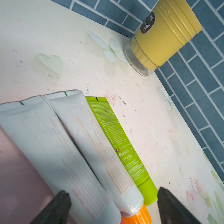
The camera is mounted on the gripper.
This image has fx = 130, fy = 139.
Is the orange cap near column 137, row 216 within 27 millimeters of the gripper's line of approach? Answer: nope
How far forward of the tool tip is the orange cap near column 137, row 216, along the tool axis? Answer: about 0.3 inches
